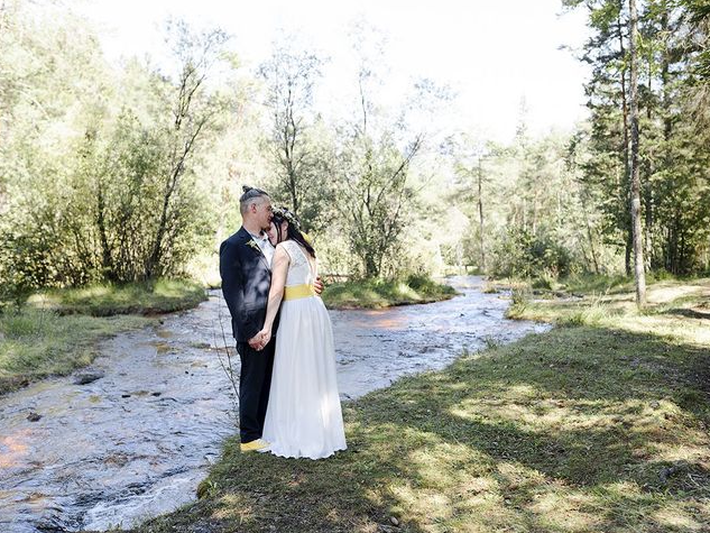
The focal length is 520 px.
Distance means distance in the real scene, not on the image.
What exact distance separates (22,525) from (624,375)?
227 inches

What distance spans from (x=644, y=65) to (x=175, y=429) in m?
11.6

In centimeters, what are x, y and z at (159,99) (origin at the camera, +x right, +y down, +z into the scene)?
(-641, -549, 1703)

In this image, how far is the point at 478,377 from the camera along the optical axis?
645cm

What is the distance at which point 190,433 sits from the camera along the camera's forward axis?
5.52 meters

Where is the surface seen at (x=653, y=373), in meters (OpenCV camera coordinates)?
(3.32, 1.19, 5.78)

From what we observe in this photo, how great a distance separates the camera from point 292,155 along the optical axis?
807 inches

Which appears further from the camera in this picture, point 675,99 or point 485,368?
point 675,99

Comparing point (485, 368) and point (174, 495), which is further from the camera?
point (485, 368)

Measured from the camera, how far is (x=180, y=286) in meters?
17.1

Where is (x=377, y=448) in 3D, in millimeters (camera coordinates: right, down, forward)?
(186, 1507, 4307)

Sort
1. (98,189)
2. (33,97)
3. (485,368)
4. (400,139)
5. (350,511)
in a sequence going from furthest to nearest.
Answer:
(400,139)
(98,189)
(33,97)
(485,368)
(350,511)

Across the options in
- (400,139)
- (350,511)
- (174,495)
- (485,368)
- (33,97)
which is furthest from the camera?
(400,139)

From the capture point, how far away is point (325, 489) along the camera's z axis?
11.8 ft

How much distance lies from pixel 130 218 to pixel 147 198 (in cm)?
84

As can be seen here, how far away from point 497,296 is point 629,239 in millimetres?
5162

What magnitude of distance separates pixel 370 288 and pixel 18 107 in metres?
12.0

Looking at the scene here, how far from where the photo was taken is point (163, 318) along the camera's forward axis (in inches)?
557

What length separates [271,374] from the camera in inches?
172

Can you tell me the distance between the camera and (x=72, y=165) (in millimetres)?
14277

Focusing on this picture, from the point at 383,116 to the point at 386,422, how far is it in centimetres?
1733

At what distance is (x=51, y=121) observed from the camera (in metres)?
14.5

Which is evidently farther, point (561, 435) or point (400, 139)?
point (400, 139)
